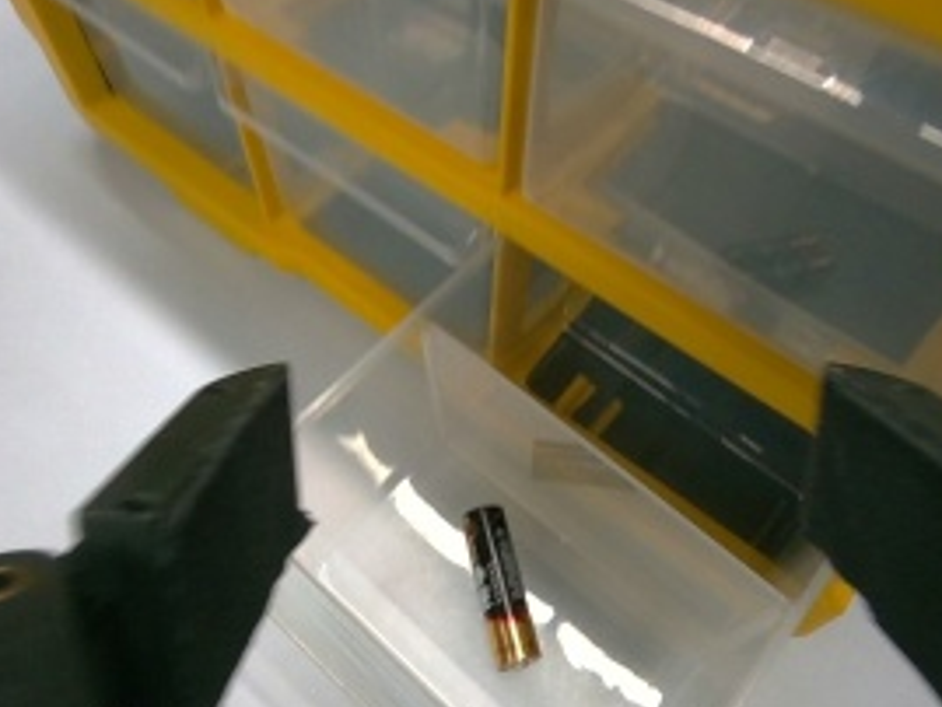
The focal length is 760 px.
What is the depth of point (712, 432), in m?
0.28
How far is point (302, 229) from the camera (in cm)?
32.1
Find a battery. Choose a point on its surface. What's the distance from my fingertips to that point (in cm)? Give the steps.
Where the fingertips would meet: pixel (549, 407), depth ≈ 11.2 cm
Battery: pixel (488, 530), depth ≈ 26.5 cm
Forward = object depth - fingertip depth = 26.5 - 11.2 = 15.3 cm
Right of the fingertips ≈ -0.9 cm
Down from the fingertips ≈ 5.2 cm
Distance = sqrt(forward^2 + right^2 + down^2) = sqrt(15.3^2 + (-0.9)^2 + 5.2^2) = 16.2 cm
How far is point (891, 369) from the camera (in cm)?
15.8
